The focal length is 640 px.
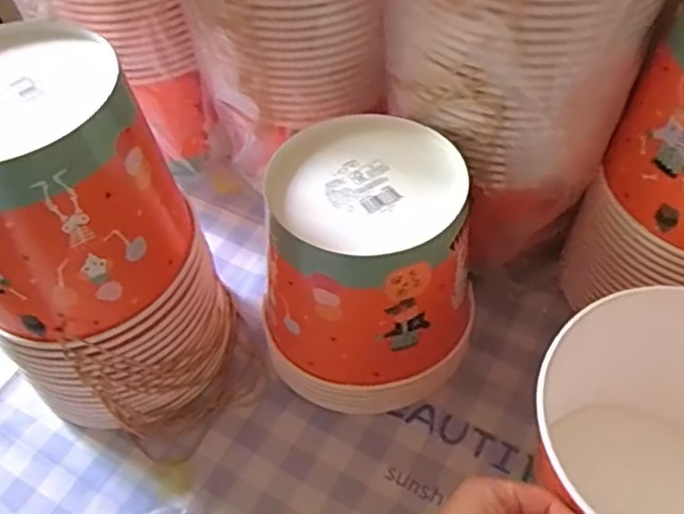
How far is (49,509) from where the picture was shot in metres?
0.462

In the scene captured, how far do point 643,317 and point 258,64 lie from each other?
1.102 ft

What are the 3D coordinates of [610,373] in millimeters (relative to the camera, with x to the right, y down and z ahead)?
(197, 86, 473)

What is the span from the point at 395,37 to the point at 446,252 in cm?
15.0

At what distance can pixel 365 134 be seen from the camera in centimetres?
44.8

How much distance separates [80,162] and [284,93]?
20.1 centimetres

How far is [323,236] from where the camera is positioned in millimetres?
396

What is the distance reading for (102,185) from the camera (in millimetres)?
351

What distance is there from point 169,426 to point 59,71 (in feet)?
0.883

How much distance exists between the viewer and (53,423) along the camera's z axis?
50.4cm

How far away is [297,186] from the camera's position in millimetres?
427

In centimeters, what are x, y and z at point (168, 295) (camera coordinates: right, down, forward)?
(-11.7, 2.6, 42.8)

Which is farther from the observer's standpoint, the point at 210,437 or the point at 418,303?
the point at 210,437

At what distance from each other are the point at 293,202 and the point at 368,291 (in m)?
0.076

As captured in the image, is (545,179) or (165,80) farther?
(165,80)

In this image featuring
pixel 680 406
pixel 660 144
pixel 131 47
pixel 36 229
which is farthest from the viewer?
pixel 131 47

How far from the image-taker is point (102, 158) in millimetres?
346

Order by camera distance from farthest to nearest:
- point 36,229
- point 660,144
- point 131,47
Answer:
point 131,47
point 660,144
point 36,229

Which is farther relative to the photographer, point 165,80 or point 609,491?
point 165,80

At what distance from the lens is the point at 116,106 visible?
0.347m

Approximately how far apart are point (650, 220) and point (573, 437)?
17.0cm

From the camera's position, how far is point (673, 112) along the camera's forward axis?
39.2 centimetres

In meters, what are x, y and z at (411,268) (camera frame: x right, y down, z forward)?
(0.042, 0.007, 0.393)
